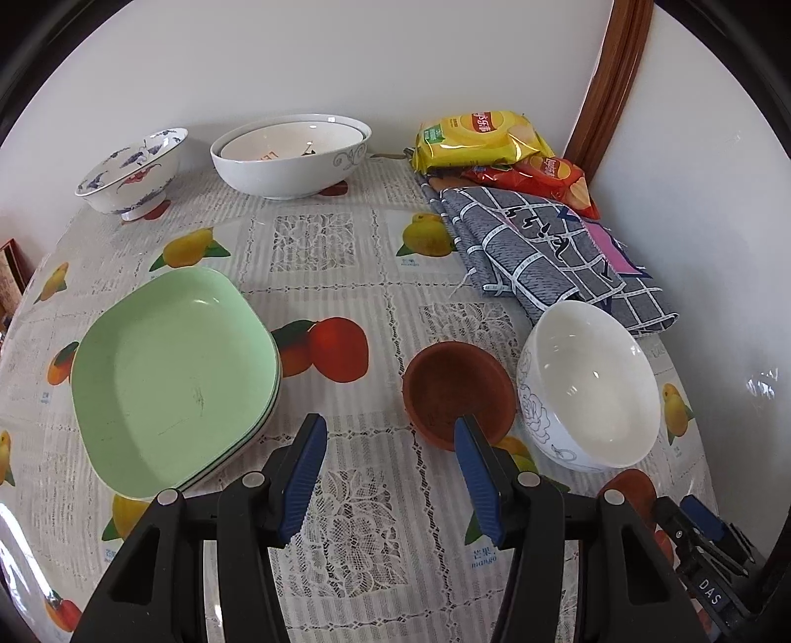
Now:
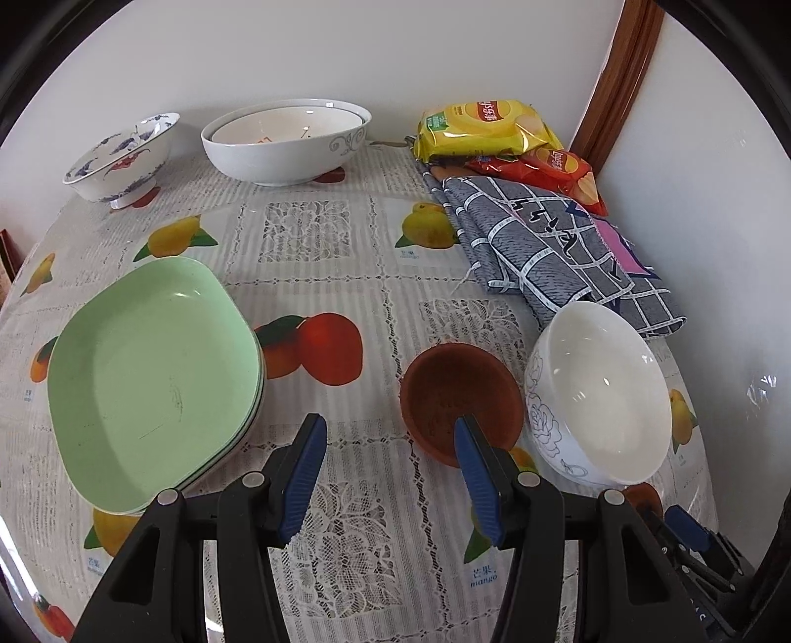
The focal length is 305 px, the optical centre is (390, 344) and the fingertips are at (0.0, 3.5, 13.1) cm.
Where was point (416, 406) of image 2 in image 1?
[417, 399]
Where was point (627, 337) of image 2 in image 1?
[615, 333]
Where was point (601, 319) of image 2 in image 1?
[589, 317]
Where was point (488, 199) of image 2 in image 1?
[482, 208]
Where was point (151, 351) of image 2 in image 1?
[172, 354]
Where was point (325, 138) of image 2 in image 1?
[328, 154]
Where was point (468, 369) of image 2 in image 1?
[465, 366]
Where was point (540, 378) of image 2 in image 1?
[529, 370]
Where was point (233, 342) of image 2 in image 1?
[250, 345]
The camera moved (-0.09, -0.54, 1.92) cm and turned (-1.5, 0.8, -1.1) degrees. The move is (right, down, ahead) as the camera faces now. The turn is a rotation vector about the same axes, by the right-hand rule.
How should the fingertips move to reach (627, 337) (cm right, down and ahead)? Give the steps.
Same point in image 1: (615, 333)
Lens distortion: too large to triangulate
Depth by eye: about 17.3 cm
Right of the camera: about 17.3 cm
Down from the camera: about -0.5 cm
Offset = (right, down, depth) - fingertips = (17.3, -0.5, 17.3) - (0.0, 3.5, 13.1) = (17.3, -4.0, 4.2) cm
Between the fingers? no
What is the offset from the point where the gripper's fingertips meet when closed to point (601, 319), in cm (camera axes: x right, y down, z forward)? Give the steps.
Same point in image 1: (589, 317)
Lens distortion: too large to triangulate
Depth by eye: about 17.6 cm
Right of the camera: about 14.8 cm
Down from the camera: about -1.7 cm
Offset = (right, down, depth) - fingertips = (14.8, -1.7, 17.6) - (0.0, 3.5, 13.1) = (14.8, -5.2, 4.5) cm
Between the fingers? no
